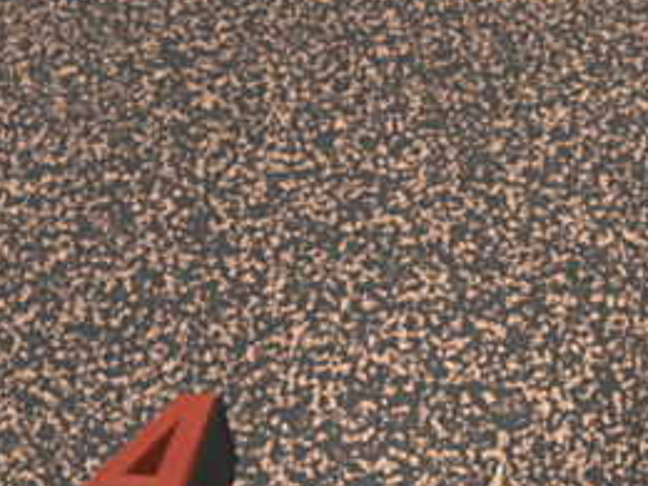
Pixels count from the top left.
<question>How far into the scene is the spot at pixel (469, 63), counting from the camera? Use mm. Roughly is fine. Answer in JSON.</question>
<answer>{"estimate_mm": 467}</answer>
<question>Is the spot at pixel (230, 33) nearer than 800 mm to the camera or not? Answer in JSON.</question>
<answer>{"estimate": true}</answer>
<question>What's the length of the vector from the spot at pixel (454, 220) to the spot at pixel (474, 198)? Use mm. Roughly is fine. Answer in JSON.</question>
<answer>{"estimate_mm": 16}</answer>
<question>What's the straight distance from the spot at pixel (611, 73) over to the spot at pixel (372, 240)? Use mm. Roughly is fine. Answer in JSON.</question>
<answer>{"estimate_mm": 168}</answer>
